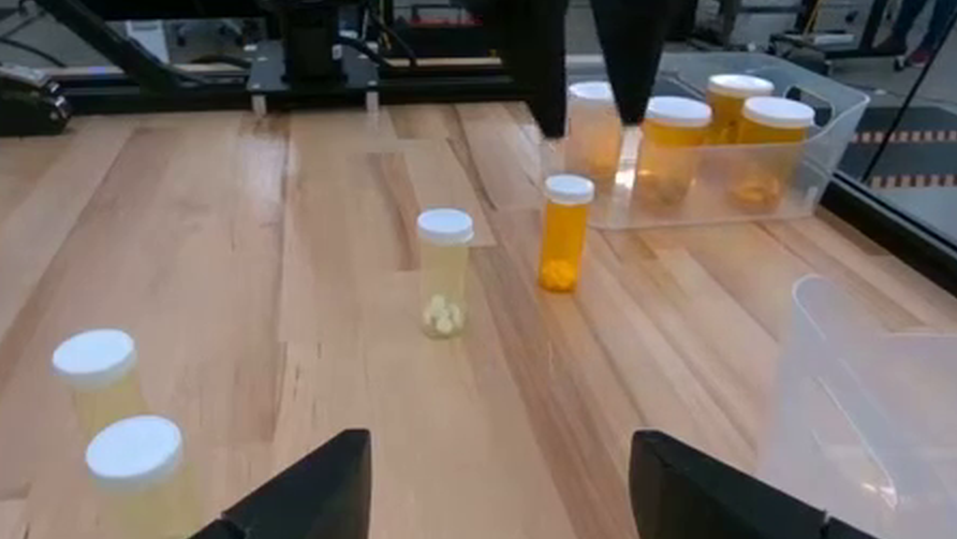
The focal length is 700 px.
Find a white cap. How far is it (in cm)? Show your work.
Location: (93, 357)
Opposite edges: (55, 365), (133, 352)
Span in pixels = √((133 - 55)² + (365 - 352)²) = 79 px
Actual span ≈ 2.6 cm
Depth = focal length · actual span / span in pixels = 700 · 2.6 / 79 = 23.0 cm
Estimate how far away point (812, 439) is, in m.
0.310
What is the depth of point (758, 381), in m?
0.342
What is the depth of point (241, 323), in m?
0.376
